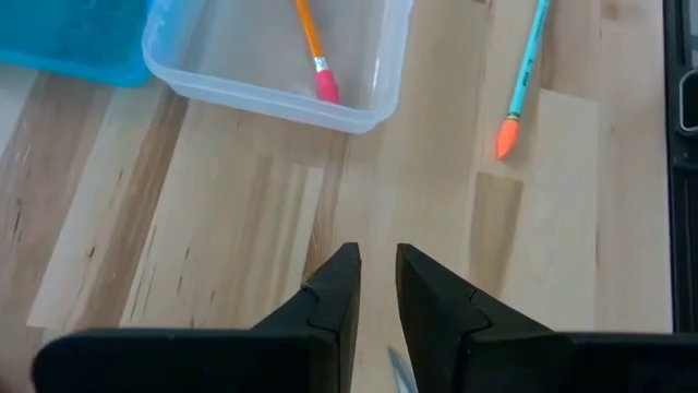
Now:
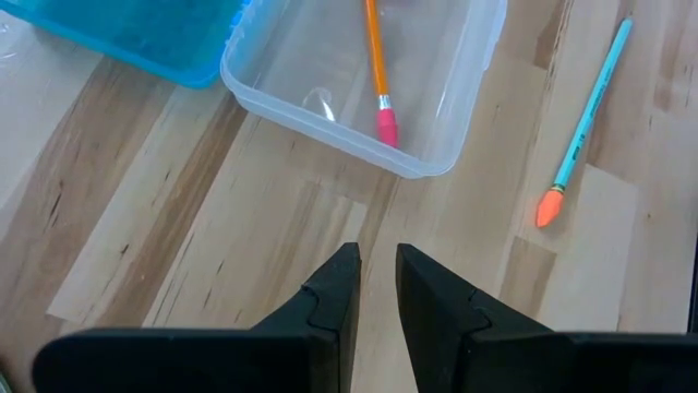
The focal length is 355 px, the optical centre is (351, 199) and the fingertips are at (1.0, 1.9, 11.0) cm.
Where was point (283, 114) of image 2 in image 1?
[222, 92]
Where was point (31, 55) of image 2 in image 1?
out of view
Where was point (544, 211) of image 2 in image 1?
[503, 141]
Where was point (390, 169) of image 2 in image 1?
[340, 129]
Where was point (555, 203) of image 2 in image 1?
[513, 132]
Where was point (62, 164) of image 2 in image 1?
[16, 182]
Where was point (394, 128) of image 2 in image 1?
[334, 86]
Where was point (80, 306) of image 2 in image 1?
[58, 312]
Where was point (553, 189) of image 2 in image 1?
[509, 118]
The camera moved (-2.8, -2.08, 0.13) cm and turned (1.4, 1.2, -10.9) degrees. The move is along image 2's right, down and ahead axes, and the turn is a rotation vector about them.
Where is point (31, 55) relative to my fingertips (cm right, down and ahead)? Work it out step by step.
In image 1: out of view, so can't triangulate
Depth by eye ≈ 19.6 cm
Right of the camera ≈ -17.9 cm
Down from the camera ≈ -8.1 cm
From the fingertips = (right, down, depth) − fingertips = (-17.9, -8.1, 19.6) − (1.0, 1.9, 11.0) = (-18.9, -10.0, 8.6) cm
If I closed now, would that point be between the fingertips? no
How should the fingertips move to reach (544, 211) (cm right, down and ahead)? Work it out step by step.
In image 1: (503, 141)
Lens distortion: small
With the camera's turn undone = (503, 141) rotated by (-1.4, -1.2, 10.9) degrees = (501, 179)
Parallax in x = 501 − 544 = -43 px
Pixels from centre = 501 − 351 = 150 px
Depth = (focal length × move right − pixels from centre × move ahead) ÷ parallax = (355 × (-2.8) − 150 × 0.13) ÷ (-43) = (-994 − 19.5) ÷ (-43) = -1013.5 ÷ (-43) = 23.6 cm
Right of the camera ≈ 13.0 cm
Down from the camera ≈ 0.7 cm
From the fingertips = (right, down, depth) − fingertips = (13.0, 0.7, 23.6) − (1.0, 1.9, 11.0) = (12.0, -1.2, 12.6) cm
If I closed now, would that point be between the fingertips? no
